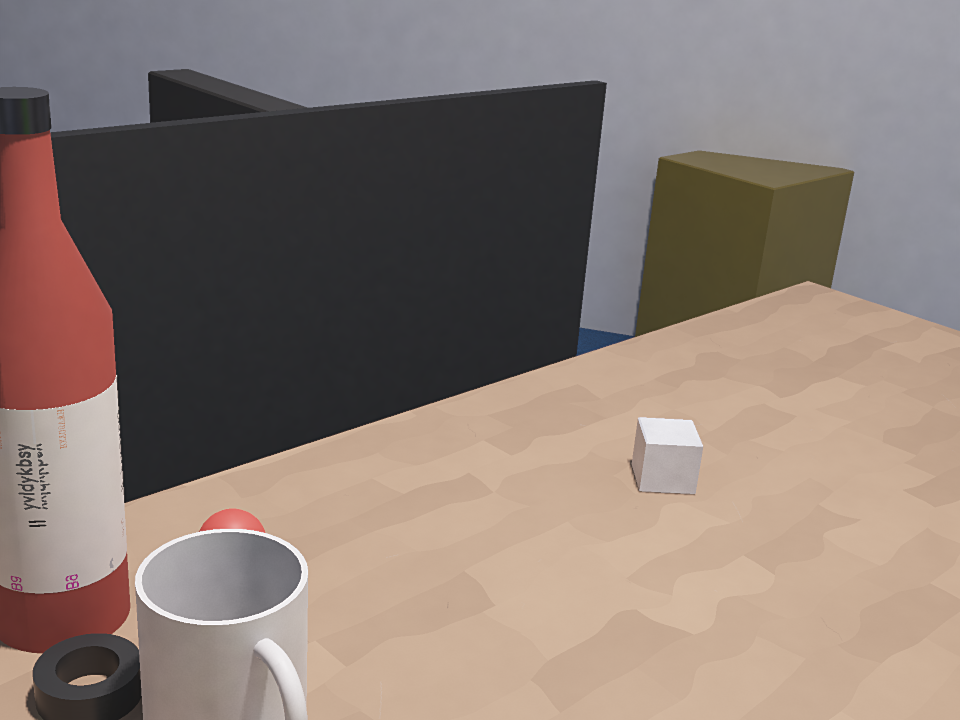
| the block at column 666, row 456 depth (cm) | 83.2 |
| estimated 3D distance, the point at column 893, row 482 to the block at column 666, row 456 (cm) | 19.5 |
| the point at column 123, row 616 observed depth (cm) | 65.9 |
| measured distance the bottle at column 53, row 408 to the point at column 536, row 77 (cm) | 300.1 |
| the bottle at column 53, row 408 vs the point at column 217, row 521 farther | point at column 217, row 521 |
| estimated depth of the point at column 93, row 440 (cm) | 59.9 |
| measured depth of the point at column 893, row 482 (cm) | 88.6 |
